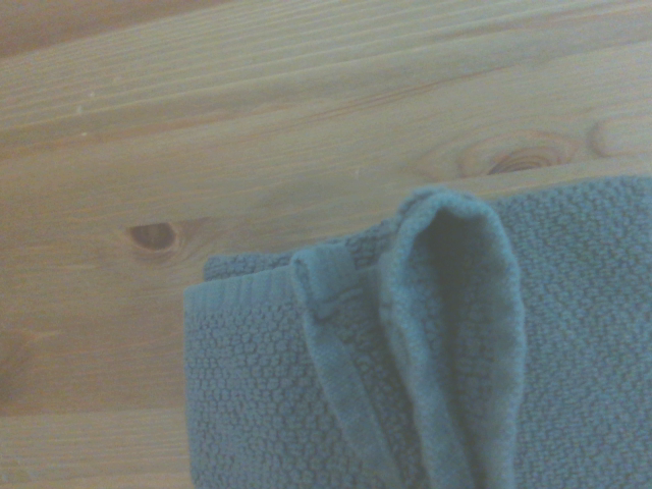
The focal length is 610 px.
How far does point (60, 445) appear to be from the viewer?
12.88 inches

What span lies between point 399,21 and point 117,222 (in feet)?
0.574

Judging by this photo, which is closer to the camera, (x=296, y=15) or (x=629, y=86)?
(x=629, y=86)

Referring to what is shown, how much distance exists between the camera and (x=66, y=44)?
341 mm

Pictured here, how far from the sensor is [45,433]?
0.330 meters

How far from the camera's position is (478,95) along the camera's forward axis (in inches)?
11.03

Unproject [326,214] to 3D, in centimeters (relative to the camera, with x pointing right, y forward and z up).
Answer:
(0.2, 29.6, 1.8)

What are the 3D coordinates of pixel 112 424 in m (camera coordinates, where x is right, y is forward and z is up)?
(-0.108, 0.320, -0.089)

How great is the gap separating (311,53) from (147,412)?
0.649 feet

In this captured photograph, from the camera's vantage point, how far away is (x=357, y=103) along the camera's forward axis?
11.62 inches

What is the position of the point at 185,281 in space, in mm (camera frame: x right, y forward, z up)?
(-70, 314, -15)

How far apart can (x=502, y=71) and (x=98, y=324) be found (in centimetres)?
23.6

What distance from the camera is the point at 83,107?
336 millimetres

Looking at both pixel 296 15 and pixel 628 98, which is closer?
pixel 628 98

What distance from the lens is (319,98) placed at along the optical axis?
0.300m

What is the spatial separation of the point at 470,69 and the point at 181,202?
0.507 feet

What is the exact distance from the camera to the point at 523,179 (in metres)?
0.273

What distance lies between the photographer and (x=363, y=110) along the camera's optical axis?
294 millimetres

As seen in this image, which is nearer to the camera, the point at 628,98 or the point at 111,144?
the point at 628,98

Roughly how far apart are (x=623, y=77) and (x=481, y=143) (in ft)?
0.208

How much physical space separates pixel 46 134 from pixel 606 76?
28.3 cm
